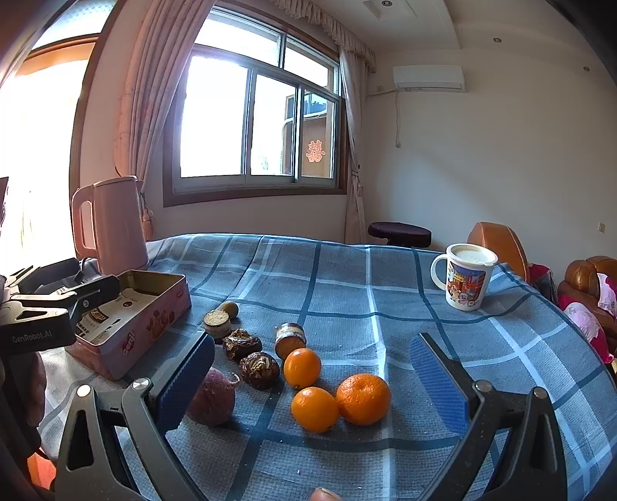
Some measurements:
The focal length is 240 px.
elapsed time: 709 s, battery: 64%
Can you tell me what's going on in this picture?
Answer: Gripper jaws reach over a table with a blue checked cloth holding oranges, a purple round item, a tin box, a pink kettle and a printed mug, in a bright room with a window and an air conditioner.
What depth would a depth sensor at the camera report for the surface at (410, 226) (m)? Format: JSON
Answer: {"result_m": 2.21}
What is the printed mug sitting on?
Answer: A blue checked cloth.
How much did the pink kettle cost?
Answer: Can't tell from the photo.
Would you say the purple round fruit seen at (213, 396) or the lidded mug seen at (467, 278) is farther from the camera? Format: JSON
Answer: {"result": "lidded mug"}
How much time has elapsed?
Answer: 709 s
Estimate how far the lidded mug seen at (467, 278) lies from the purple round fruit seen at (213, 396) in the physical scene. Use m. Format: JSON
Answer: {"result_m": 0.38}
